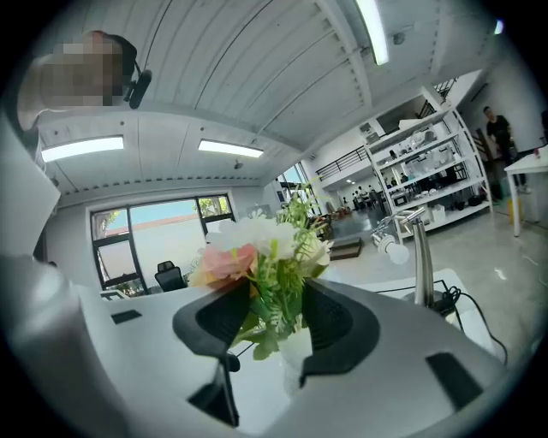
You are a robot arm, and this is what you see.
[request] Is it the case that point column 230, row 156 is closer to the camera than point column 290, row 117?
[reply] No
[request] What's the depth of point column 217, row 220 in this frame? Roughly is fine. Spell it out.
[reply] Three hundred thirty-five centimetres
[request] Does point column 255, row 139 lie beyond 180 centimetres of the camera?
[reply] Yes
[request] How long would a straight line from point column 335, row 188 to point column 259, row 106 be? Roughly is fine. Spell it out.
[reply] Five hundred sixty-six centimetres
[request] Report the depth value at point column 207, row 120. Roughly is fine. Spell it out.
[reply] One hundred thirty-six centimetres
